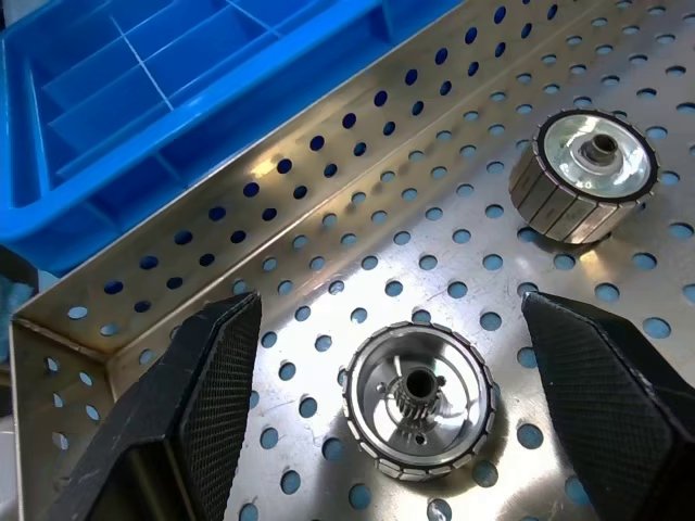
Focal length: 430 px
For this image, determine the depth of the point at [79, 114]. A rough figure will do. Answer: Its depth is about 211 millimeters.
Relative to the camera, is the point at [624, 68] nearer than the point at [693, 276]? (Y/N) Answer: N
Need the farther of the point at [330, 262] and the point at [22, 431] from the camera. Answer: the point at [330, 262]
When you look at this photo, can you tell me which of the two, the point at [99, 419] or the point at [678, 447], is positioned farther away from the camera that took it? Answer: The point at [99, 419], by depth.
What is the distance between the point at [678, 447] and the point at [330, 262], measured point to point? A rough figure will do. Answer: About 115 millimeters apart.
